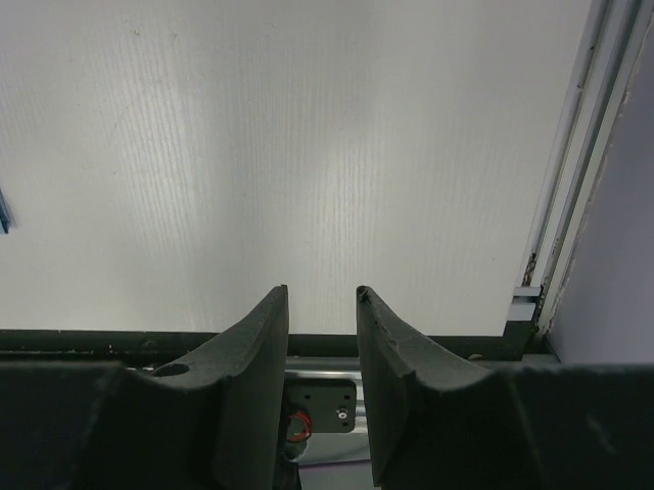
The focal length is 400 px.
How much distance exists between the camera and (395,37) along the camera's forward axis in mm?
265

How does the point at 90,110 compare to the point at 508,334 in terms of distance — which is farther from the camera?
the point at 508,334

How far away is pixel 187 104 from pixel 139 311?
19.6cm

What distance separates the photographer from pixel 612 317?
33.9cm

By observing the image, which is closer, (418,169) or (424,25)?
(424,25)

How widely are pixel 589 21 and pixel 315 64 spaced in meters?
0.193

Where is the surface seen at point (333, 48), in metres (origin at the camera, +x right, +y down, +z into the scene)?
(0.005, -0.134, 0.268)

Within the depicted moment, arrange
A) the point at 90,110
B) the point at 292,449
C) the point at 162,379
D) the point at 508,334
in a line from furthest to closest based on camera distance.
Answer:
the point at 292,449 → the point at 508,334 → the point at 90,110 → the point at 162,379

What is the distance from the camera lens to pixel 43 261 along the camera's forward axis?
1.127 ft

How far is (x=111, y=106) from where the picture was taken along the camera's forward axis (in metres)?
0.285

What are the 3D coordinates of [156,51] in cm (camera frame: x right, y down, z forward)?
(-11.6, -13.3, 26.9)

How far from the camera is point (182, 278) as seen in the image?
1.152ft

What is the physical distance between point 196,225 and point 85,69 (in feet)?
0.435

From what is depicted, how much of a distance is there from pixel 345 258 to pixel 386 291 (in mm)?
50

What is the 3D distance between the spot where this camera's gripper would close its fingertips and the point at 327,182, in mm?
174

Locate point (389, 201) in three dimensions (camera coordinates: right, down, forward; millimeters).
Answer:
(50, -36, 318)

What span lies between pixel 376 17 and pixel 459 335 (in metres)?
0.280

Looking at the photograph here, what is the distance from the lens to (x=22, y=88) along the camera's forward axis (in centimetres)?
27.9

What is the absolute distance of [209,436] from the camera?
5.5 cm

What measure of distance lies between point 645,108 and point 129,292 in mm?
447

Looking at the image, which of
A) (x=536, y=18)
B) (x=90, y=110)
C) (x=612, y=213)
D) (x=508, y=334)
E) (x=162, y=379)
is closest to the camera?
(x=162, y=379)

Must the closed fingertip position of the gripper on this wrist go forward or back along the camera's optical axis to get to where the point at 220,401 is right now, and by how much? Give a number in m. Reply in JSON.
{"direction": "back", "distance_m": 0.097}

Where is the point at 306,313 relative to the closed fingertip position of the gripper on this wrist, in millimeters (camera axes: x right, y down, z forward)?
(-17, 45, 219)

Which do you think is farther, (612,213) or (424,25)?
(612,213)

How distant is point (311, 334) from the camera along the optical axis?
0.381 metres

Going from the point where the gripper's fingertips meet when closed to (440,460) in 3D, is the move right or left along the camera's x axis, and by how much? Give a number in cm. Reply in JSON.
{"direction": "right", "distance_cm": 1.7}

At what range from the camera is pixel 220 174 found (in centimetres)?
30.8
